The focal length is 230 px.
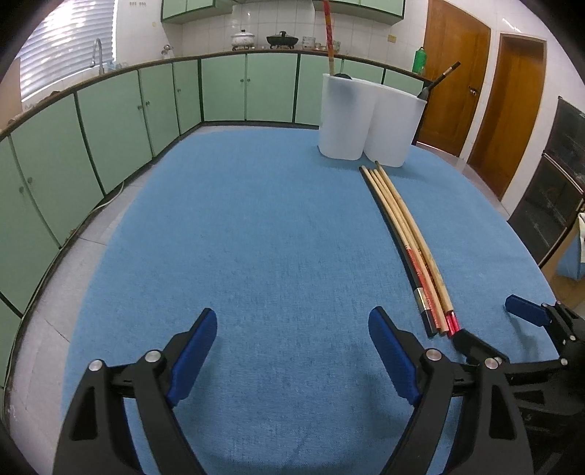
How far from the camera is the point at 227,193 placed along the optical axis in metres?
0.23

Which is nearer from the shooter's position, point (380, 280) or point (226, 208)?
point (380, 280)

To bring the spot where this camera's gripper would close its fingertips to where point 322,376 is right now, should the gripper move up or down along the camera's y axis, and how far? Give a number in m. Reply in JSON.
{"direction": "down", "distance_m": 0.041}

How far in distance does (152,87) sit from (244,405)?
68.95 inches

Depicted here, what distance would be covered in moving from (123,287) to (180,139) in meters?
1.95

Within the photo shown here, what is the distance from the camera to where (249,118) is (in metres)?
1.84

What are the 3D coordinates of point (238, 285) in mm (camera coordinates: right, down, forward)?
(-38, 26, 155)

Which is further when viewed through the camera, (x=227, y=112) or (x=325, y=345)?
(x=227, y=112)

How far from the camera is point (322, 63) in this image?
136.9 centimetres

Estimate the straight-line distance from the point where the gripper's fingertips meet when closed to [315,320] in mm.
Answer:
23

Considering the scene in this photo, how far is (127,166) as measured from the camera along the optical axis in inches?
42.05

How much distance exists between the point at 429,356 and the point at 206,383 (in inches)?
4.55

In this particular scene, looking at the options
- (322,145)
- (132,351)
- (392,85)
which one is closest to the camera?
(132,351)

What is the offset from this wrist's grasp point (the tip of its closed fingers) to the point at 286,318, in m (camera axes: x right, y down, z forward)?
(-0.003, 0.011, 0.010)

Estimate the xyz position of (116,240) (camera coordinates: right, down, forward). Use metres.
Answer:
(-0.174, -0.008, 0.172)

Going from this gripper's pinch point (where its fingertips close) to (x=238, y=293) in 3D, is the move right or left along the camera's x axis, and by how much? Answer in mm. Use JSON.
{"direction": "left", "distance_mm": 37}

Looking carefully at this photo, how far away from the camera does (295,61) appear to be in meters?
1.38

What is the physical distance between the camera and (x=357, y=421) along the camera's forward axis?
0.314 feet

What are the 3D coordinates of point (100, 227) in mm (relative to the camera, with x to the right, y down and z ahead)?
(-1015, -110, 863)

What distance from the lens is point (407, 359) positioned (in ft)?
0.23

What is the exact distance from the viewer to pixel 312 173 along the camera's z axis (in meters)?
0.27

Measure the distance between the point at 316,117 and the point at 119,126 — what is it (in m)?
1.59

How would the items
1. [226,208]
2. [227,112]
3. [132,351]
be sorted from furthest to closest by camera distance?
[227,112] > [226,208] > [132,351]

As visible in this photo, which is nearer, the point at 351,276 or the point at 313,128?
the point at 351,276

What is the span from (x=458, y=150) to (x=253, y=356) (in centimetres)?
315.7

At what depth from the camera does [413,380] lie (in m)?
0.06

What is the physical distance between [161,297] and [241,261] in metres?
0.07
